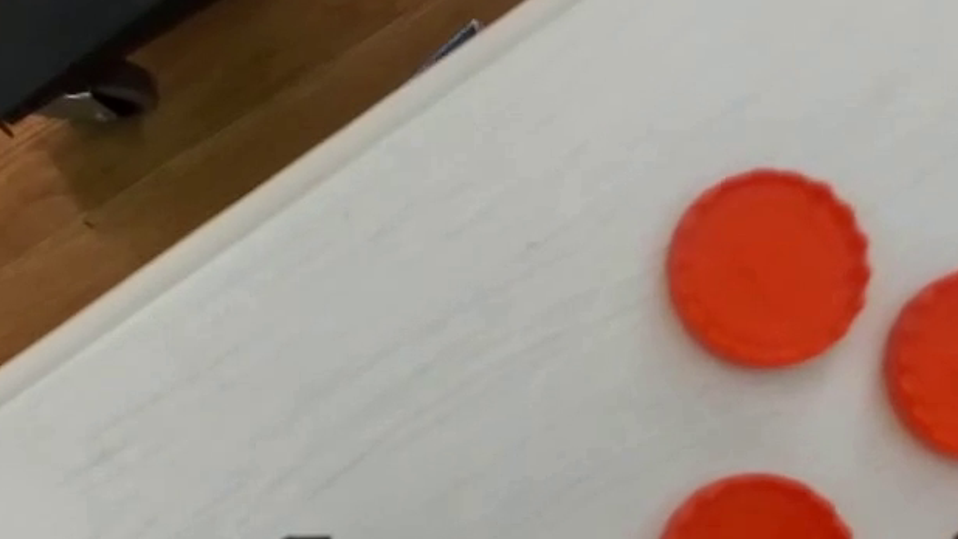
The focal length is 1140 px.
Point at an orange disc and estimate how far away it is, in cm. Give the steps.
Position in the image: (765, 262)
Endpoints: (667, 268), (867, 268)
Span in pixels = 867 - 667 = 200 px
Real span ~ 3.1 cm
Distance = focal length * real span / span in pixels = 1140 * 3.1 / 200 = 17.7 cm
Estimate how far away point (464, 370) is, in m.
0.180
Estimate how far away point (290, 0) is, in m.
0.809
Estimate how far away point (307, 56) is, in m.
0.809
